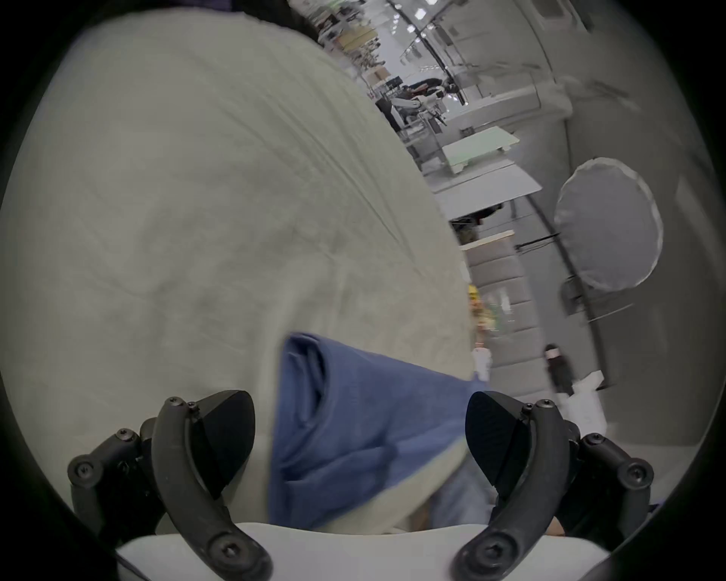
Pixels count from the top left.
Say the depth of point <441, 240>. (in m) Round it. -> Looks like 0.73 meters.
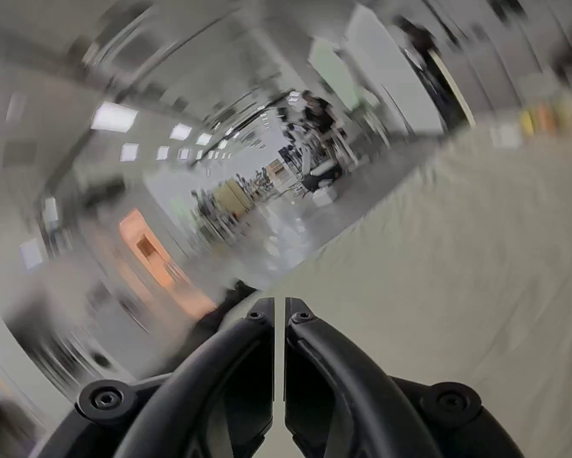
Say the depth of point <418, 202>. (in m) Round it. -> Looks like 0.68 meters.
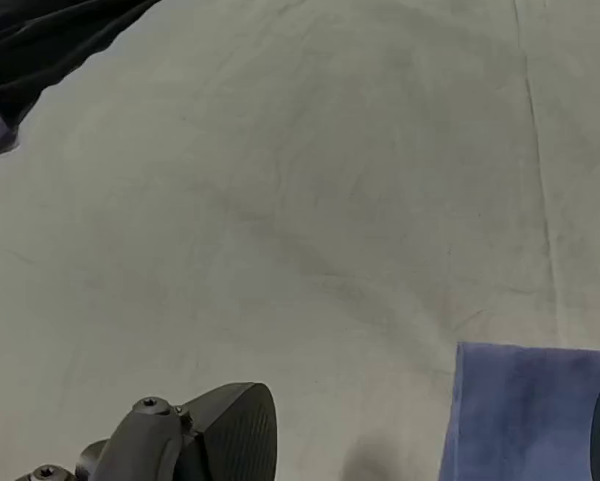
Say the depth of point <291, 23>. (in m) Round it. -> Looks like 0.31 meters.
